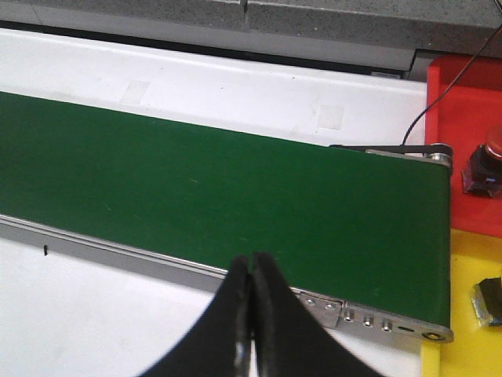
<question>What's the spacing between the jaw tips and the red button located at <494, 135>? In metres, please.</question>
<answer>roughly 0.340 metres</answer>
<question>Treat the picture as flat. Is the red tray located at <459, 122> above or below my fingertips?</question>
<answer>above</answer>
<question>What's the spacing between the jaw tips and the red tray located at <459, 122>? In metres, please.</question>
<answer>roughly 0.445 metres</answer>
